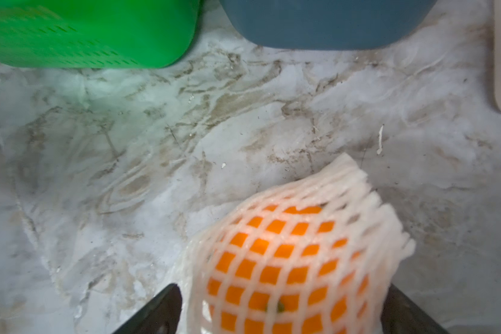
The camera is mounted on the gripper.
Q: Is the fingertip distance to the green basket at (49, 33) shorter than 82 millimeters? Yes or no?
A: no
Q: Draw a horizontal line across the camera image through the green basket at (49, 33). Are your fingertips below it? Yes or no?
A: yes
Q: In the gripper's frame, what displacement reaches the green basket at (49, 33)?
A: left by 137 millimeters, then up by 107 millimeters, then forward by 78 millimeters
